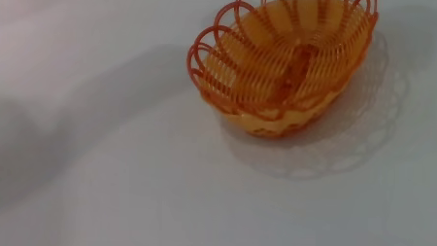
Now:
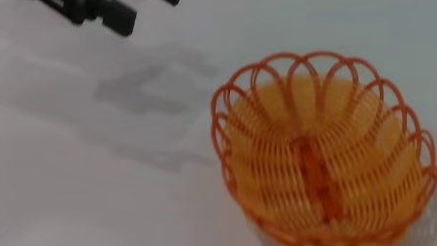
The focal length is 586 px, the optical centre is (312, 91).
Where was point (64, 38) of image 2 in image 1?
out of view
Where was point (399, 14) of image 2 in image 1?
out of view
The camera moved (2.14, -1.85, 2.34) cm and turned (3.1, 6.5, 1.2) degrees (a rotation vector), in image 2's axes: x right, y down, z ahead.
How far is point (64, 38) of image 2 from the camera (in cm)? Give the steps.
In image 1: out of view, so can't triangulate
Depth by eye ≈ 54.6 cm
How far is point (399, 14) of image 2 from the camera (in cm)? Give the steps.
In image 1: out of view, so can't triangulate
Depth by eye ≈ 57.5 cm
